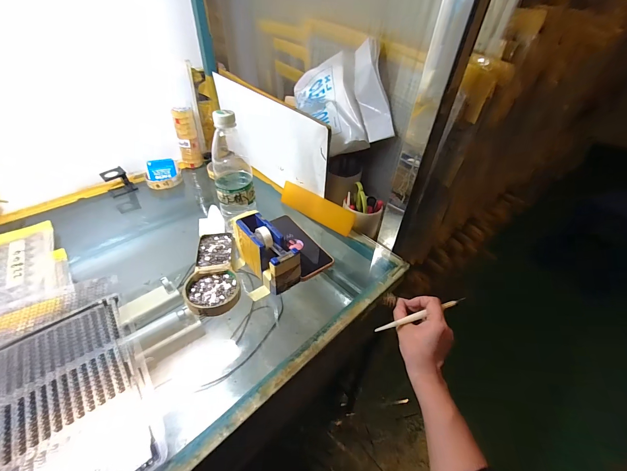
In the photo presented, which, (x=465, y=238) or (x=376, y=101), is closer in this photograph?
(x=376, y=101)

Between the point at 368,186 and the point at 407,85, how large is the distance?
22.1 centimetres

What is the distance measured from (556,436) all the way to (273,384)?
1.111 m

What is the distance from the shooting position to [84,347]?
1.179 ft

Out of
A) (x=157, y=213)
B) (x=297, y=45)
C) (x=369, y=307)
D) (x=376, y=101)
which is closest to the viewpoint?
(x=369, y=307)

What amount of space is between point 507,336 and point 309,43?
122.2 cm

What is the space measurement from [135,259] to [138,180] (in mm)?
254

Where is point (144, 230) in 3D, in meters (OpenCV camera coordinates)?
(-0.495, -0.015, 0.810)

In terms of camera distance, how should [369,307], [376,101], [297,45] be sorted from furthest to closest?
[297,45] > [376,101] > [369,307]

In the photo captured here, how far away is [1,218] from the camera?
55.7 centimetres

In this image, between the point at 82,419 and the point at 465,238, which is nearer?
the point at 82,419

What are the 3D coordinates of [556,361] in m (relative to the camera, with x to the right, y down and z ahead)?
(0.881, 0.457, 1.005)

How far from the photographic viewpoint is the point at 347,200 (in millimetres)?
577

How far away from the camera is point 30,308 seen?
0.396 m

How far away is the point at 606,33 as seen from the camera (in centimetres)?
68.2

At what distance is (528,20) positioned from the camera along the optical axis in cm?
36.8

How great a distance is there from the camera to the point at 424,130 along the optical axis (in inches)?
15.22

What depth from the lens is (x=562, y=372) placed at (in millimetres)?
955

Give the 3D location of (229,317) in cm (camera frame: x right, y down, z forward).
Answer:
(-18.2, 17.9, 60.3)

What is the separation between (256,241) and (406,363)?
28.2 centimetres

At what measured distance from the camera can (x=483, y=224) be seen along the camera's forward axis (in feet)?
3.609

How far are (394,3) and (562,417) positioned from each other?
4.183ft

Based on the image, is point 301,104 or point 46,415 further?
point 301,104
